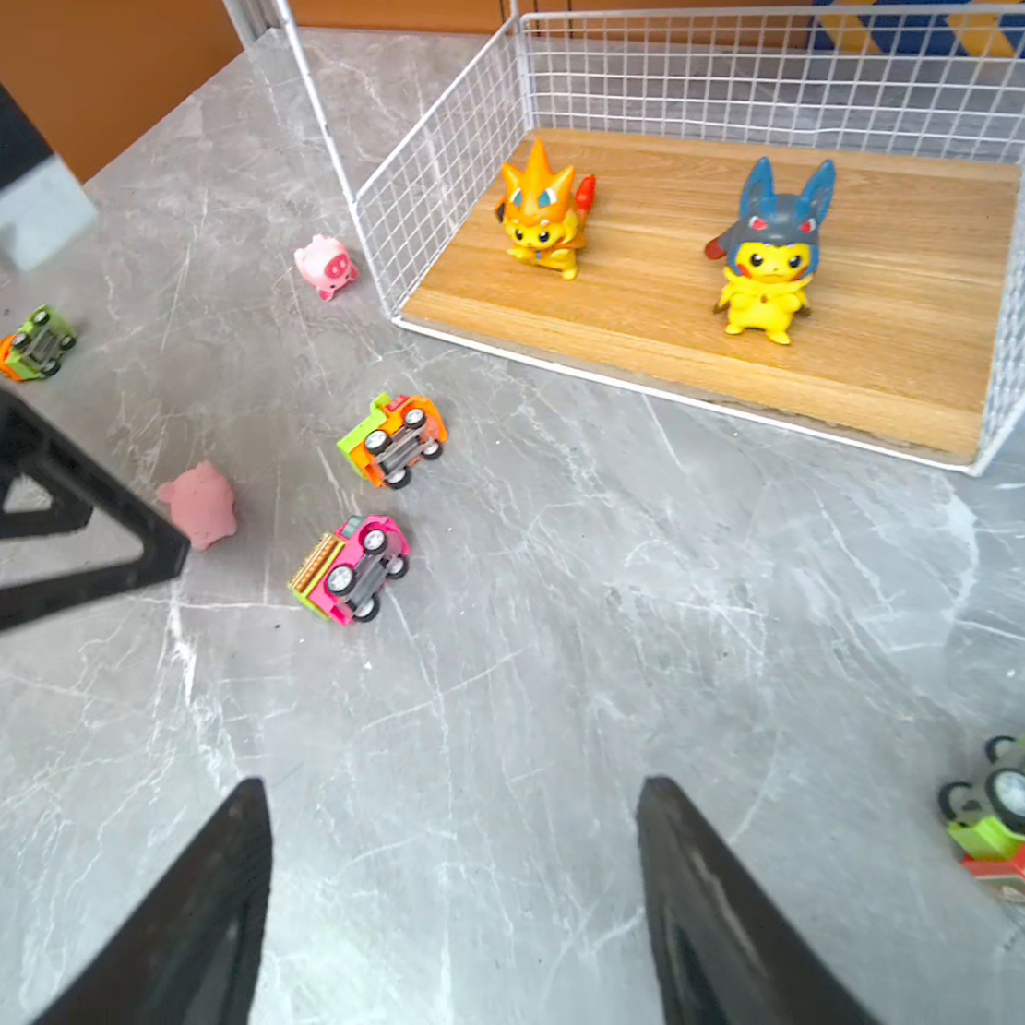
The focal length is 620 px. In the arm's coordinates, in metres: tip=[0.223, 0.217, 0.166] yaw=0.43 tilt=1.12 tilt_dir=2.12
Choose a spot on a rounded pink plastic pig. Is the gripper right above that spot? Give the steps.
Rounded pink plastic pig: pixel (200, 496)
Spot straight below the gripper: (553, 885)
Error right in the picture ~ -0.162 m
Error up in the picture ~ 0.159 m
Picture right, in the arm's axes = (cos(yaw), sin(yaw)) = (cos(0.43), sin(0.43)) = (0.909, 0.417)
Picture up, in the arm's axes = (-sin(yaw), cos(yaw)) = (-0.417, 0.909)
Move = error right * picture right + error up * picture up = -0.162 * (0.909, 0.417) + 0.159 * (-0.417, 0.909) = (-0.214, 0.077) m
New position = tip + move = (0.223, 0.217) + (-0.214, 0.077) = (0.009, 0.294) m
Distance to move = sqrt((-0.214)**2 + 0.077**2) = 0.227 m
Lined up (within 0.02 m)? 0.227 >= 0.02, so no
